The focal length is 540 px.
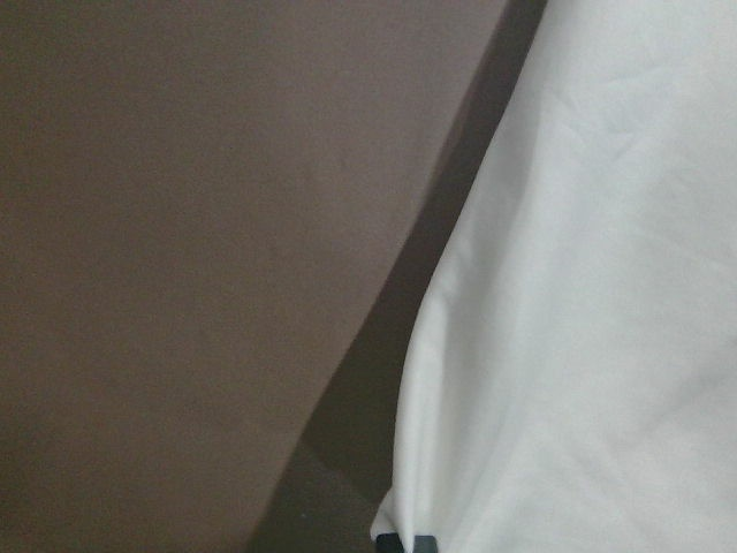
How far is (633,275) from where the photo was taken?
0.200m

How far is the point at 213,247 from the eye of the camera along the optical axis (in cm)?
18.8

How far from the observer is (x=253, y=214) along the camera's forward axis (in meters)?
0.190

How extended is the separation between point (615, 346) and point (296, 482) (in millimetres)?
127

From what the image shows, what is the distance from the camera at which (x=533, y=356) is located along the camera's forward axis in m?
0.187

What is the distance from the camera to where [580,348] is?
196 millimetres

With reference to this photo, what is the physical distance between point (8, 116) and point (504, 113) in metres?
0.173

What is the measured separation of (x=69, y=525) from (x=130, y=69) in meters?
0.160

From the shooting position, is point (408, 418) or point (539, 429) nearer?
point (408, 418)

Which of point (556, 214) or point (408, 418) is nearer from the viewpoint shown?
point (408, 418)

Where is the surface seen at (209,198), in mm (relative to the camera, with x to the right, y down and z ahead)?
(-56, -28, 188)

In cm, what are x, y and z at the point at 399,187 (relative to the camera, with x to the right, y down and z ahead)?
(1.1, -3.4, 19.4)

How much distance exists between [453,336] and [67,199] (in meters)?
0.140

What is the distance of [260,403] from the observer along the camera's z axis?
19.1cm

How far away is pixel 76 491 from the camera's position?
185 mm

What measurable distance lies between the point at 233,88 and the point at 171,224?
5.2cm

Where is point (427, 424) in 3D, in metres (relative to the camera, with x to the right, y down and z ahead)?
(0.019, 0.046, 0.171)

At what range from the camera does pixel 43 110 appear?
182 millimetres

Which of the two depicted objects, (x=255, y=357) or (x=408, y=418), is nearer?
(x=408, y=418)

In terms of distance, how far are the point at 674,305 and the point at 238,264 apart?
162 mm

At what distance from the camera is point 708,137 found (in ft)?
0.666
